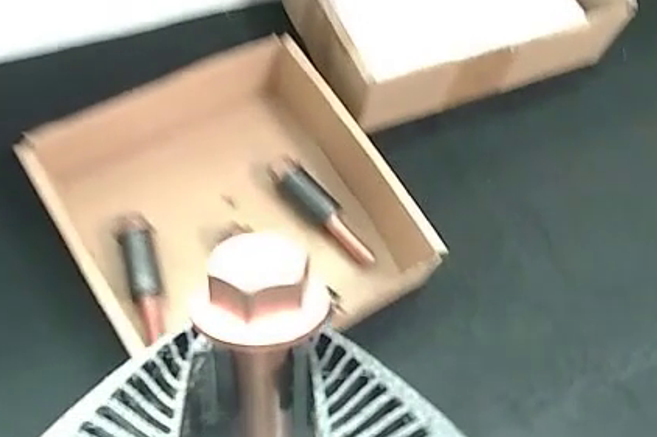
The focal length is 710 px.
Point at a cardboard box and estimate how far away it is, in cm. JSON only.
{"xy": [173, 151], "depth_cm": 43.5}
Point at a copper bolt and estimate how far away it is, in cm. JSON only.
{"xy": [277, 288], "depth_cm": 11.5}
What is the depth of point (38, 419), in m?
0.354
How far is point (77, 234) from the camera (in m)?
0.372
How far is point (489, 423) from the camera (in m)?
0.384
